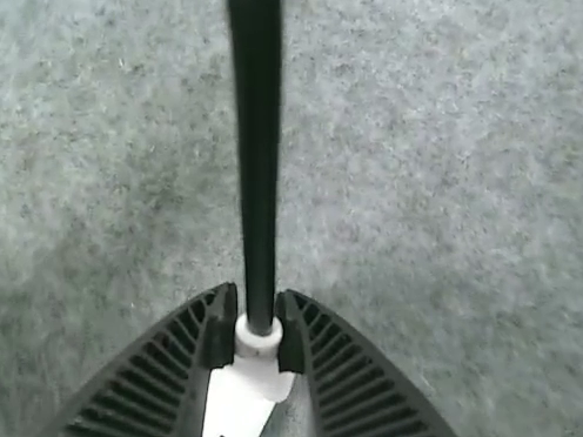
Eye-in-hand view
What's the z-distance of the surface at x=87, y=135 from the camera? Roughly is fine. Answer: ~8 inches
Looking at this photo, what's the depth of the surface at x=9, y=375? Roughly is fine. Answer: ~7 inches
Tell me the distance from the viewpoint to the surface at x=185, y=189. Roughly is fine. Answer: ~8 inches
What's the depth to the surface at x=508, y=213? Roughly is fine. Answer: ~7 inches
how far apart the surface at x=13, y=301 and the surface at x=79, y=293
Roughly is fine. Answer: ~1 inch
Please tell me the depth of the surface at x=13, y=301 as seen from the camera. Roughly is fine. Answer: ~7 inches
How far is the surface at x=9, y=375 away from the surface at x=185, y=189? Roughly is fine. Answer: ~3 inches
